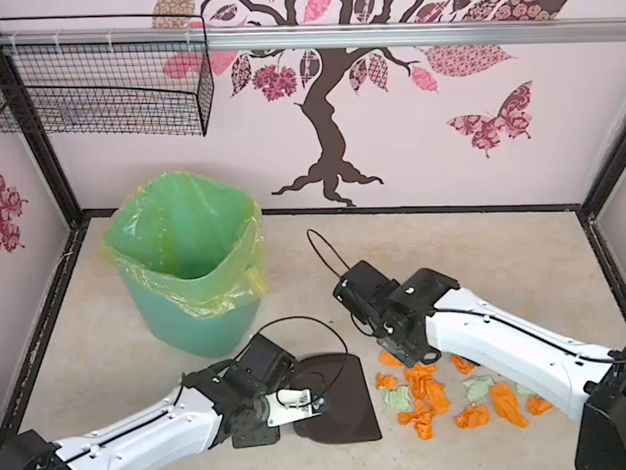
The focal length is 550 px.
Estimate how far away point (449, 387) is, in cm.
96.2
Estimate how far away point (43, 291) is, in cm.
115.5
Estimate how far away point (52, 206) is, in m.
1.20
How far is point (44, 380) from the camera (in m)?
0.97
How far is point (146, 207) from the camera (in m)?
0.90
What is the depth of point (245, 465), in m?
0.88
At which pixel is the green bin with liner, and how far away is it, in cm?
(188, 250), 107.5 cm
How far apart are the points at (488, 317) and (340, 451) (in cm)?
43.2
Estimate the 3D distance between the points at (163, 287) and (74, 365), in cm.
32.3
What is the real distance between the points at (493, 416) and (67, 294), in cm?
84.1
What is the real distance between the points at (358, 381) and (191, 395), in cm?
43.6
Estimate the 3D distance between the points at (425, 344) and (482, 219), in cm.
68.3
